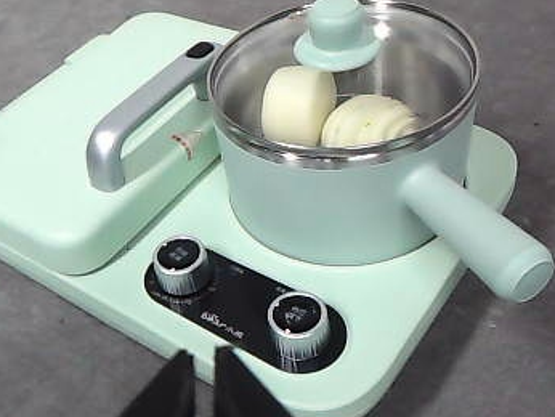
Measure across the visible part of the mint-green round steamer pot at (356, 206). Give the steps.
Physical span ≈ 14.6 cm
Opposite edges: (238, 216), (470, 131)
Span in the image = √((470 − 238)² + (216 − 131)²) = 247 px
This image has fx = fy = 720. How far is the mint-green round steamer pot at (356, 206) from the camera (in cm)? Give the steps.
Depth = focal length × physical span / span in the image = 720 × 14.6 / 247 = 42.6 cm
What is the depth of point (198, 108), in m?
0.511
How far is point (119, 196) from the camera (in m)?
0.465
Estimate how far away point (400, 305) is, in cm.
40.8
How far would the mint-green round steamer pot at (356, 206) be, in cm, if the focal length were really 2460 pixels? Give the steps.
Depth = focal length × physical span / span in the image = 2460 × 14.6 / 247 = 145.4 cm
